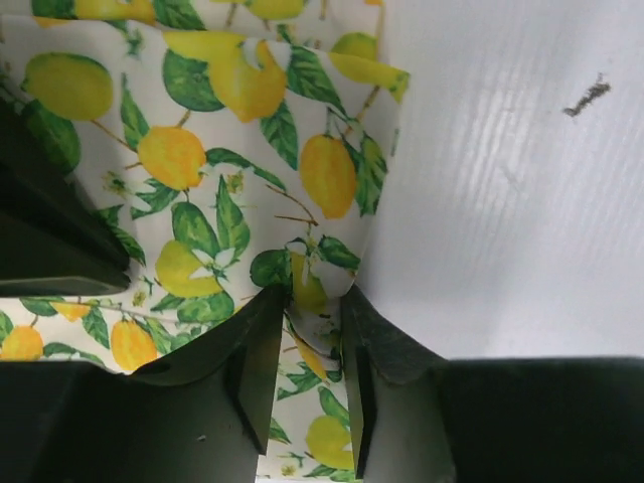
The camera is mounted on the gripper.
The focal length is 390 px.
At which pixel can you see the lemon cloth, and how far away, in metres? (201, 151), 0.116 meters
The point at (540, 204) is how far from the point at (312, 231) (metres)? About 0.069 meters
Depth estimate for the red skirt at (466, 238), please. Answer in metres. Red skirt not found
